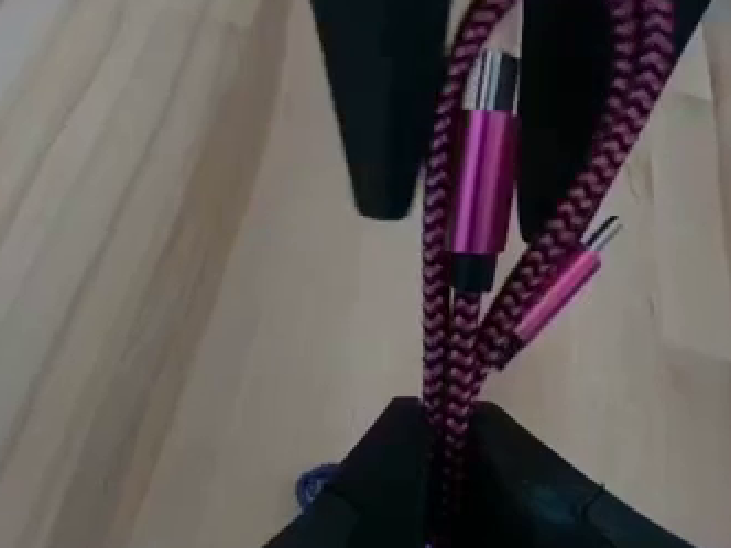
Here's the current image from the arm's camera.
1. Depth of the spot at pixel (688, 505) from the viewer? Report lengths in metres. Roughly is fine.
0.29 m.
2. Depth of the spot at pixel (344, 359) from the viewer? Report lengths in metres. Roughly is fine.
0.29 m.
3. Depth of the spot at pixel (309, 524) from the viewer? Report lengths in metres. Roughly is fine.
0.07 m.
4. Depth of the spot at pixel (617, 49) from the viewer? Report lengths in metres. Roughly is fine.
0.10 m.
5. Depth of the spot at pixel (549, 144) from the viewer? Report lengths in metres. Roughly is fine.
0.11 m.
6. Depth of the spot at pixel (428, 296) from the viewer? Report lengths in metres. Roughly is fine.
0.09 m.
